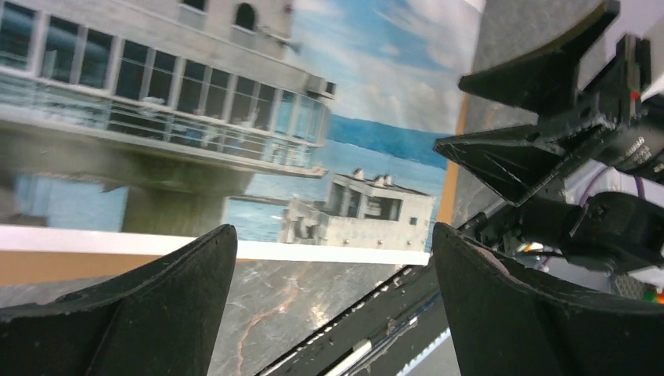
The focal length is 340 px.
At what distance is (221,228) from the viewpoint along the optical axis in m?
0.14

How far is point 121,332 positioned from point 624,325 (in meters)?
0.09

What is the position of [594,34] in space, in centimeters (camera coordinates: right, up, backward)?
(18.6, 11.2, -24.2)

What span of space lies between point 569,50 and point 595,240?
0.716ft

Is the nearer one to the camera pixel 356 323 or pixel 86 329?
pixel 86 329

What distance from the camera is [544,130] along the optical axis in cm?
21.7

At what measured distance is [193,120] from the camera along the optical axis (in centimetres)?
23.7

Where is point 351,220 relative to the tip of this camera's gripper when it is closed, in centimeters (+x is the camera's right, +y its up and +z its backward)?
(1.5, -1.1, -17.3)

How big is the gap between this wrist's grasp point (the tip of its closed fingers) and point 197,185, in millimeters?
141

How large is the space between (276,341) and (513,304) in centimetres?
27.0

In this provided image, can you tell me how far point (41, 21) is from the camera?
0.19 meters

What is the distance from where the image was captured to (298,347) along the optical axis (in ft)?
1.05

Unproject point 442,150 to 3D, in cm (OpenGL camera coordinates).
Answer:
(8.6, 3.2, -27.8)

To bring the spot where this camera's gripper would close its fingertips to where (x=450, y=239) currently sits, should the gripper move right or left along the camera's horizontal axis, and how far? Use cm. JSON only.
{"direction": "right", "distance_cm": 4.3}

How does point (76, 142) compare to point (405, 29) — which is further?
point (405, 29)

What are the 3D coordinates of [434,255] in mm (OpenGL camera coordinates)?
(41, -28, -144)

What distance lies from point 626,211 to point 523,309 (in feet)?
1.26

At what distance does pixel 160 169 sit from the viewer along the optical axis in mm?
232

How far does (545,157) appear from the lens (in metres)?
0.23

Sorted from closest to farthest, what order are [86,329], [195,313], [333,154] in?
[86,329], [195,313], [333,154]

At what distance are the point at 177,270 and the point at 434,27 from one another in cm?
33.5

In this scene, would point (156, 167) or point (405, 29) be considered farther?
point (405, 29)

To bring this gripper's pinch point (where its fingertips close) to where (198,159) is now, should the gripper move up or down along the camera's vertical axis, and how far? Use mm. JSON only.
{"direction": "up", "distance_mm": 40}

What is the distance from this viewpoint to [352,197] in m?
0.32

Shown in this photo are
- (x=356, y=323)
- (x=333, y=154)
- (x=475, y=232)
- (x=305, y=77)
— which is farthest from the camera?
(x=475, y=232)

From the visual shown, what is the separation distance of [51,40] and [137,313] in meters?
0.20

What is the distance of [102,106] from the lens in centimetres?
20.9
